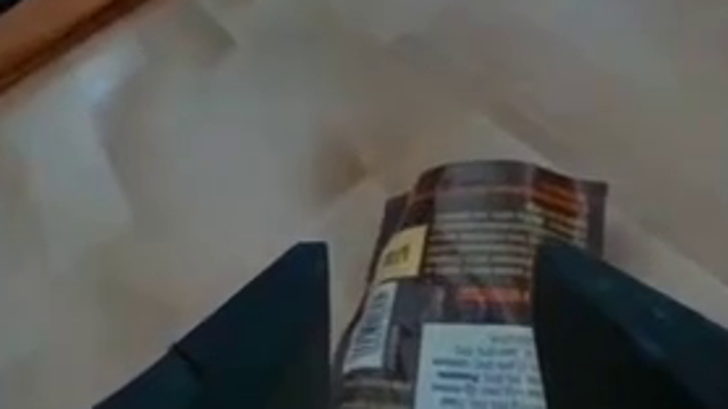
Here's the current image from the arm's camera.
**Length of the straight line joining point <30, 305> and point <642, 17> (centimeters)?**
approx 26.5cm

**Can you tell if point <724, 344> is closer to the camera than point <535, 77>? (Y/N)**
Y.

**Estimate depth: point <642, 17>. (Unit: centimeters)**
30.2cm from the camera.

**What is the distance between the camera and point <11, 40> (centimeters)?**
57.0cm.

**Tell me the distance from the viewpoint to point <30, 305>. (Unit: centimeters)**
The depth is 35.1cm.

